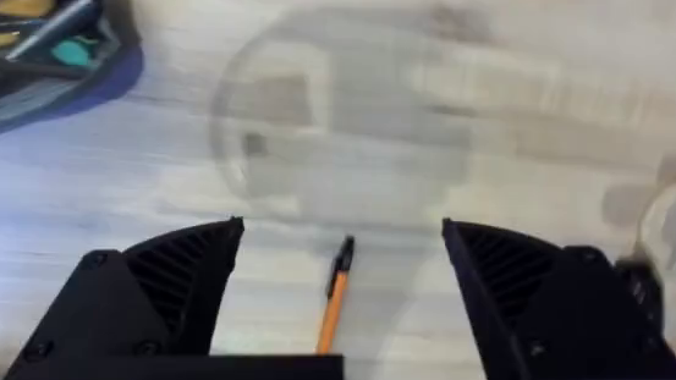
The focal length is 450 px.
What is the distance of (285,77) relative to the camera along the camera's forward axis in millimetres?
365

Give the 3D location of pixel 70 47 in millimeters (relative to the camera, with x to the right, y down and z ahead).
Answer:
(-183, -98, 305)

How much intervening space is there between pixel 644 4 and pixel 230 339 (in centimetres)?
48.6

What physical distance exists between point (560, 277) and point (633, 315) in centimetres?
2.1

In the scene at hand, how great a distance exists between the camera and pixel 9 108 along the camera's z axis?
312 millimetres

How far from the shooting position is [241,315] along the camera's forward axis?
1.381 ft

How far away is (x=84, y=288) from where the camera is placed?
0.432ft

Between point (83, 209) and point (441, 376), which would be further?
point (441, 376)

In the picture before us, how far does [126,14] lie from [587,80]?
1.292 ft

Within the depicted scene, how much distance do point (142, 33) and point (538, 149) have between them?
1.167ft

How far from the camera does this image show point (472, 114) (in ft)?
1.312

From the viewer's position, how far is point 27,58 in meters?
0.302

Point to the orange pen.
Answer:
(335, 299)

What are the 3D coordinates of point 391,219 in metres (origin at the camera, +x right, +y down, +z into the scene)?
(0.050, 0.027, 0.416)

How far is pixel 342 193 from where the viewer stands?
40.1cm

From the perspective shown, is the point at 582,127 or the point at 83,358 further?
the point at 582,127

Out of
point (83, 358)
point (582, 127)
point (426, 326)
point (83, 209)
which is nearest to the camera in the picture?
point (83, 358)

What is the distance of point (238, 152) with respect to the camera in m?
0.376
